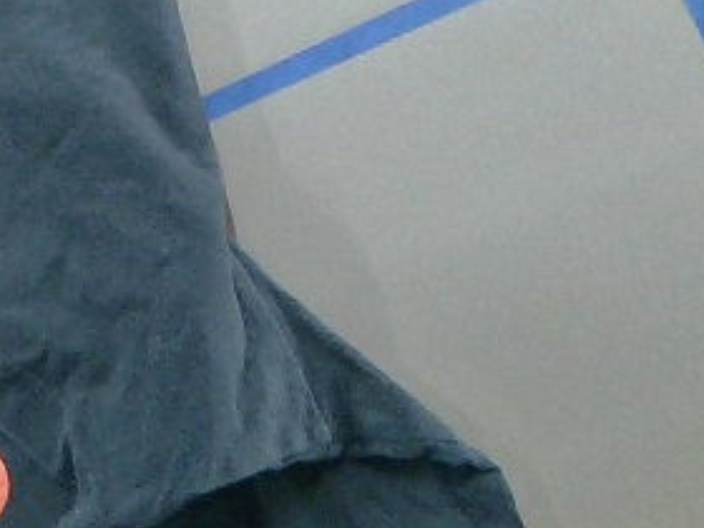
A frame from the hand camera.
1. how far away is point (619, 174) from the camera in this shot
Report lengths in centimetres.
Around 38.2 centimetres
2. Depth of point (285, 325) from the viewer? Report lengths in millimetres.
Around 393 millimetres
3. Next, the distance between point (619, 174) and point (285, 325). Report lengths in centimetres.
Around 11.8 centimetres
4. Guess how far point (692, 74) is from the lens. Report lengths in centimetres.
Around 38.4 centimetres
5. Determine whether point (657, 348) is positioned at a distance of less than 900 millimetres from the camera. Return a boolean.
True
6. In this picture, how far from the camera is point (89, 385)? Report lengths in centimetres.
Around 39.5 centimetres
